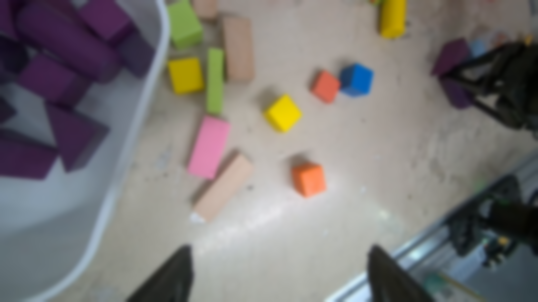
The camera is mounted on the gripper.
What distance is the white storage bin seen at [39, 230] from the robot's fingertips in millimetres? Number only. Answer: 242
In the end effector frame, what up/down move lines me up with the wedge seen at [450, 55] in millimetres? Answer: up by 44
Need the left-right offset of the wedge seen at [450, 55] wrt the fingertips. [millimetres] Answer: right by 262
